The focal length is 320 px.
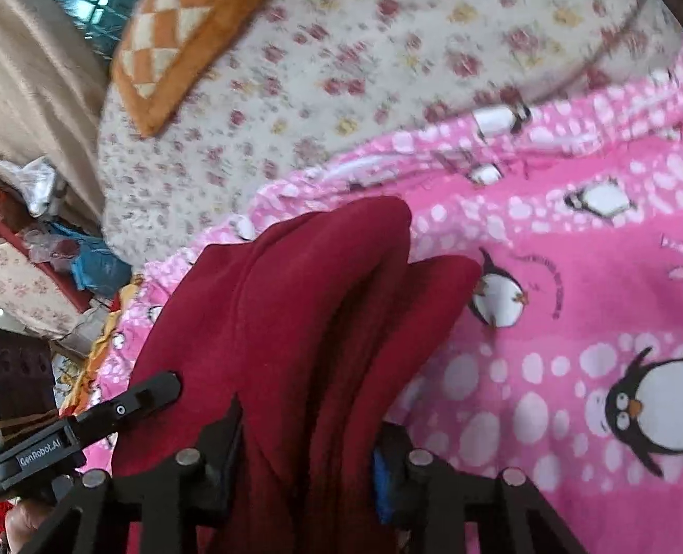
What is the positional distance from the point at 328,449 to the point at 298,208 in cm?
31.1

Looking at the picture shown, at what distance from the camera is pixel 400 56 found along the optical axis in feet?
0.840

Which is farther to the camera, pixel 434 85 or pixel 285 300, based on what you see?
pixel 434 85

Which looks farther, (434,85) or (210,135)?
(210,135)

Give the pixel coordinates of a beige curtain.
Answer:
(6, 73)

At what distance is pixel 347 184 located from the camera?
0.990ft

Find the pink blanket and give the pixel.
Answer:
[600,297]

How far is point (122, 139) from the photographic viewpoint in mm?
523

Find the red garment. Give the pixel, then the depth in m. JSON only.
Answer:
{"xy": [292, 302], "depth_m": 0.096}

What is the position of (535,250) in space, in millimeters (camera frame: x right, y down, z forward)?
(117, -19, 167)

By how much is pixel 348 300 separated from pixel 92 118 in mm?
995

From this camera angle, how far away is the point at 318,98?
32.2 cm

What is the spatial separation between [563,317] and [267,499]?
0.148 meters

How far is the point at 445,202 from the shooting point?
0.253 m

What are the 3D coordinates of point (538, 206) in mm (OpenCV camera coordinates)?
(139, -53, 189)

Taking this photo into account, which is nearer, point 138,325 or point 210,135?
point 210,135

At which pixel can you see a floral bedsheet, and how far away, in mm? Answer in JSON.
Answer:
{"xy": [366, 62], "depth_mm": 279}

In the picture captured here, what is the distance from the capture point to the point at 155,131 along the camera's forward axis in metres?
0.467

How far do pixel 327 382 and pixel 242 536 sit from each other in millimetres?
52

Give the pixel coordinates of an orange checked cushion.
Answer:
(188, 36)

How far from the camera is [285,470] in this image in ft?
0.249

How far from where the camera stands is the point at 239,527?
2.41 inches
